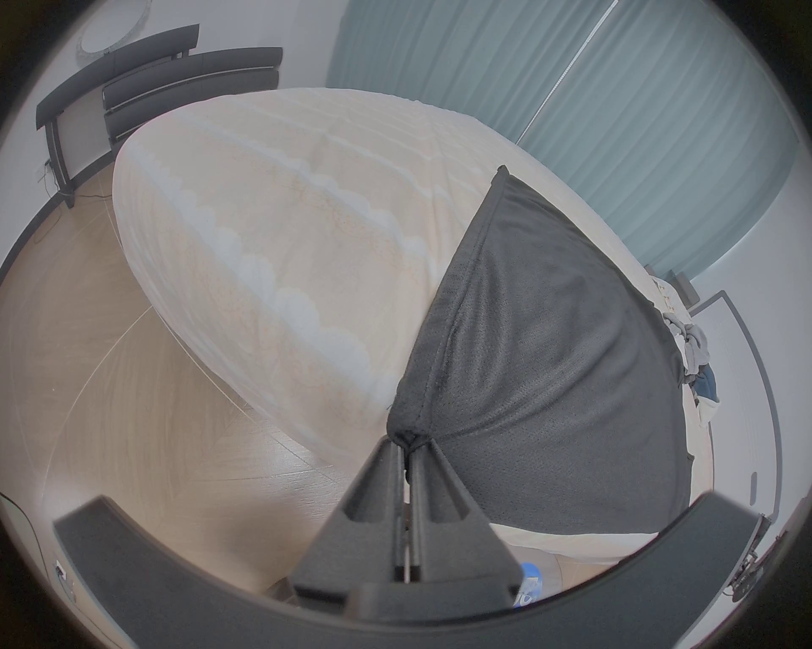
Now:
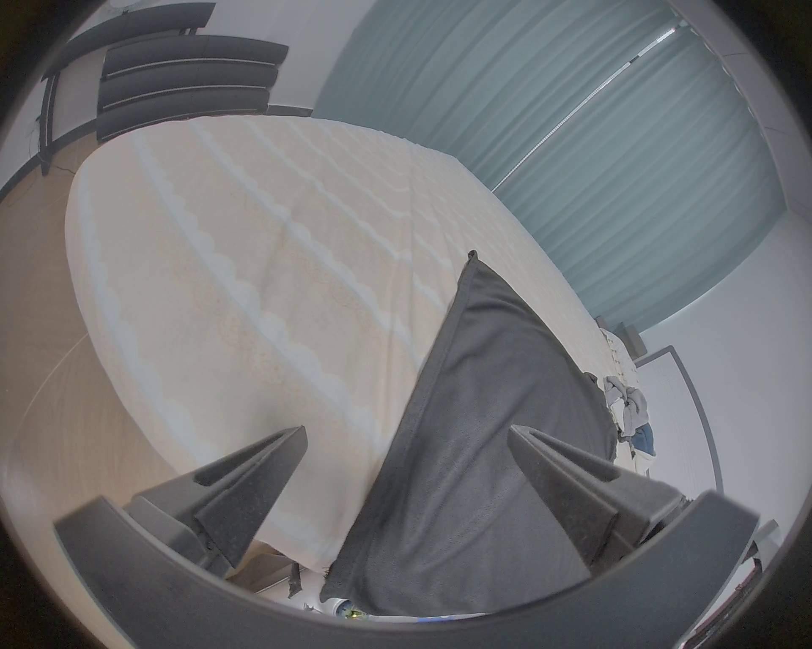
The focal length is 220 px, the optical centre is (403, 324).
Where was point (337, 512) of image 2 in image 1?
[389, 326]
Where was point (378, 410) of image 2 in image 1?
[427, 243]
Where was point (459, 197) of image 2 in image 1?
[480, 139]
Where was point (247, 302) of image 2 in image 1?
[298, 168]
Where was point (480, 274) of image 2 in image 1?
[511, 181]
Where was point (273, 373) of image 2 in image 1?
[323, 204]
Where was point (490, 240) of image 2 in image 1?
[518, 170]
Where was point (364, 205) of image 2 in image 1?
[390, 131]
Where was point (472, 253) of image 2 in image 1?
[501, 167]
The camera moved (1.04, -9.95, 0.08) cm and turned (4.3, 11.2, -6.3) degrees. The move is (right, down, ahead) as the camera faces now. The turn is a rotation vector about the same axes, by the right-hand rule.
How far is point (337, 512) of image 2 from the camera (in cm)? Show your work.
Match in image 1: (389, 326)
Lens distortion: too large to triangulate
Estimated depth ≈ 9.7 cm
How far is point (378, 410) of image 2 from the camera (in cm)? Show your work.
Match in image 1: (427, 243)
Lens distortion: small
Without the rotation = (427, 243) rotated by (-4.3, -11.2, 6.3) degrees = (391, 262)
Shift in y = 262 - 410 = -148 px
Pixels from centre = 262 - 324 = -62 px
Depth = (focal length * move down - pixels from centre * move ahead) / shift = (220 * (-9.95) - (-62) * 0.08) / (-148) = (-2189 - (-4.96)) / (-148) = -2184.04 / (-148) = 14.8 cm
